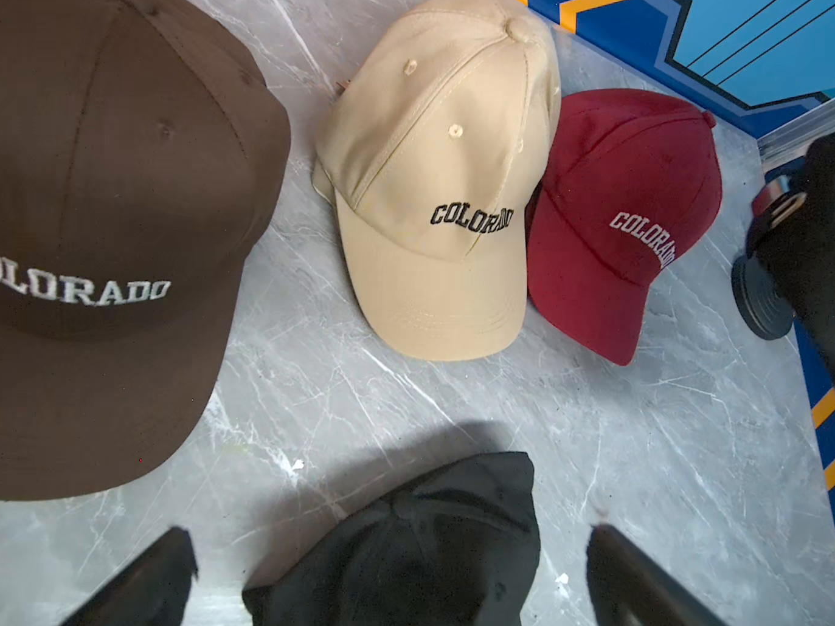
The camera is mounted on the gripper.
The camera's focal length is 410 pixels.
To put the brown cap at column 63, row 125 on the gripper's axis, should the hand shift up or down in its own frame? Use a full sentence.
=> In the gripper's own frame, pointing straight at the brown cap at column 63, row 125 requires the gripper to move up.
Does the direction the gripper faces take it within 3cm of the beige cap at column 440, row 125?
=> no
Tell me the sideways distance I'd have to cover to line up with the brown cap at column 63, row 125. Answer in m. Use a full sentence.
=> Laterally, the brown cap at column 63, row 125 lies away from the gripper tips by 0.122m left.
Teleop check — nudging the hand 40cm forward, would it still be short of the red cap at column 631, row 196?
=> no
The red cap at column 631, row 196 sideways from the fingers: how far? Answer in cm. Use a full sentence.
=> The left/right gap between the gripper fingers and the red cap at column 631, row 196 measures 21.2cm right.
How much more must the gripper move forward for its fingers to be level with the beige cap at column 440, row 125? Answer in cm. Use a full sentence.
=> In the gripper's forward direction, the gap from the tips to the beige cap at column 440, row 125 measures 21.8cm.
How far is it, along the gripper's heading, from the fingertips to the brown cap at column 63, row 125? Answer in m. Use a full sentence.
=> Ignoring sideways offset, the brown cap at column 63, row 125 is ahead of the fingertips along the approach axis by 0.103m.
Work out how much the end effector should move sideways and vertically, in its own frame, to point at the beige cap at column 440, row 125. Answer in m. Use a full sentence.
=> In the gripper's own frame, pointing the fingers straight at the beige cap at column 440, row 125 calls for a shift of 0.029m right and 0.073m up.
